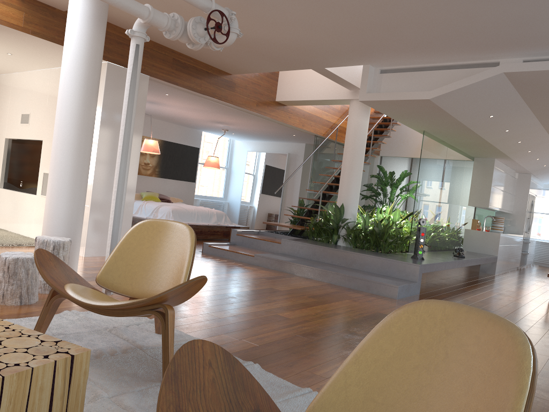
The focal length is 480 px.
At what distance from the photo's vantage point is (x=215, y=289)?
463 cm

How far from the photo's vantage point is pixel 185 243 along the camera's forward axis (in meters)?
2.84

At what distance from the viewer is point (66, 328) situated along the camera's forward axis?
9.60ft

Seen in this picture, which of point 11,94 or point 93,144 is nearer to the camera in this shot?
point 93,144

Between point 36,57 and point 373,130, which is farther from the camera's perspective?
point 373,130

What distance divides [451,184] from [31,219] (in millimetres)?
6856

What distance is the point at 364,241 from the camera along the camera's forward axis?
693 cm

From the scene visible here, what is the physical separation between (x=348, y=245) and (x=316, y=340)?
150 inches

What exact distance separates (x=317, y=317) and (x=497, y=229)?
8.31 meters

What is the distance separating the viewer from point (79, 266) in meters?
4.90

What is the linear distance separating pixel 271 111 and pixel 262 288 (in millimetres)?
3867

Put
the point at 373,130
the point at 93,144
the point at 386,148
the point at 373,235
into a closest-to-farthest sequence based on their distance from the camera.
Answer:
the point at 93,144, the point at 373,235, the point at 373,130, the point at 386,148

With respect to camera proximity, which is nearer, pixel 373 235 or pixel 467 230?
pixel 373 235

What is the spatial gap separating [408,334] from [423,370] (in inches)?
4.3

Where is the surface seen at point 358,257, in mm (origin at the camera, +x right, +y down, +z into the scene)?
(1113, 675, 6264)

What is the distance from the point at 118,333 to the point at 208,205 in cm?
934

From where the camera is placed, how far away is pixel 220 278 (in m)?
5.26

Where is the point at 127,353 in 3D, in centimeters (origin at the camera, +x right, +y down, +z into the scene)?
(-80, 81, 260)

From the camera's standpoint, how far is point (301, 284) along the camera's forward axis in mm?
5534

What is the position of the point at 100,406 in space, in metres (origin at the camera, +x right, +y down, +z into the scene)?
(-0.72, 0.83, 1.97)

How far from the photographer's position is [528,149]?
8.60m

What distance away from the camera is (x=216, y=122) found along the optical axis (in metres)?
9.86

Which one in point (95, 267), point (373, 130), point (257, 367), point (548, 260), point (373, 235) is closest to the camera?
point (257, 367)
